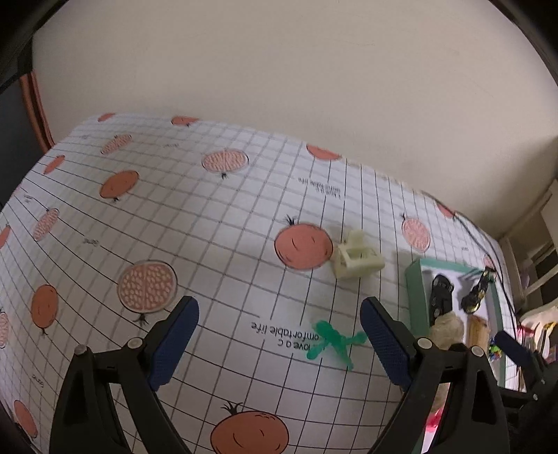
The spot at (194, 294) is at a depth of 19.5 cm.
The distance from the spot at (194, 294) to the spot at (274, 423) is 14.7 cm.
The distance of the spot at (233, 62) from the spot at (129, 227) is about 37.0 cm.
The distance between the lens and the spot at (129, 227) is 22.0 cm.
The image puts the spot at (274, 423) at a depth of 13.9 cm.
